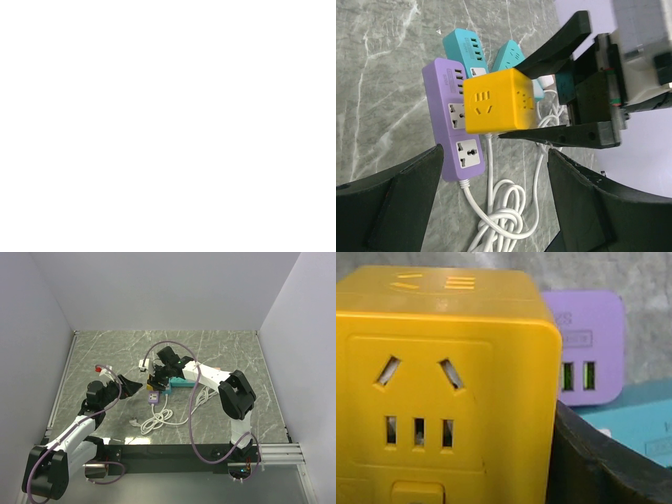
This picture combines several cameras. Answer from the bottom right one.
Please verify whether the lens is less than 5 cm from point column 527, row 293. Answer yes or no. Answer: no
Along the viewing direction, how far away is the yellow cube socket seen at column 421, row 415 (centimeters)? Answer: About 10.3 cm.
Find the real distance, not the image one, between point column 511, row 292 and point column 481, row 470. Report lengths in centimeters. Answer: Around 4.5 cm, point to point.
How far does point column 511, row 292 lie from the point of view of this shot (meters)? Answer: It's roughly 0.122 m from the lens.
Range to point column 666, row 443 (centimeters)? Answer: Roughly 22.1 cm.
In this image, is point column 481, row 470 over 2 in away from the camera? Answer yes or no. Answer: yes
